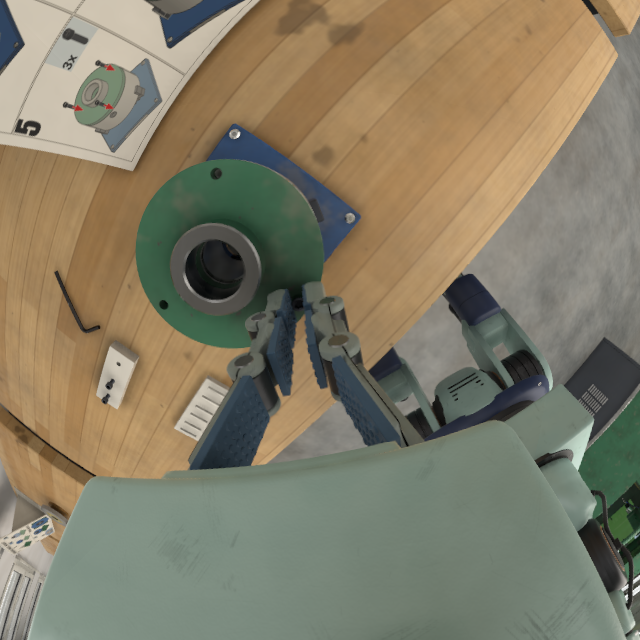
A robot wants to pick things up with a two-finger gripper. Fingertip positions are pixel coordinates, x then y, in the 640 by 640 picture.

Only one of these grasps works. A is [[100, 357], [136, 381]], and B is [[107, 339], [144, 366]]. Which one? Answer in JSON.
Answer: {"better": "A", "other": "off_balance"}

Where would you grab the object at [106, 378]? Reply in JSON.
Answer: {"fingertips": [[98, 364], [134, 388]]}

